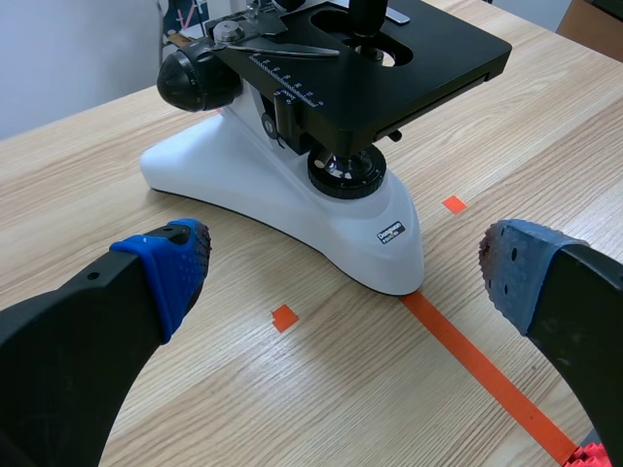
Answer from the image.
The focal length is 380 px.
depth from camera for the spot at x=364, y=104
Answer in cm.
Its depth is about 19.8 centimeters.

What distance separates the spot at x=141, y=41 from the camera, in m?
Maybe 1.323 meters.

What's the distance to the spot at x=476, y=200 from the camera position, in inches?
Estimated at 16.0 inches.

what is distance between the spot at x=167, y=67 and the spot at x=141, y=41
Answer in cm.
They're about 126.9 centimeters apart.

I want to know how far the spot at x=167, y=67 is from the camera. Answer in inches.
11.6 inches, roughly.

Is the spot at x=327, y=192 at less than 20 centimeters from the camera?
No.

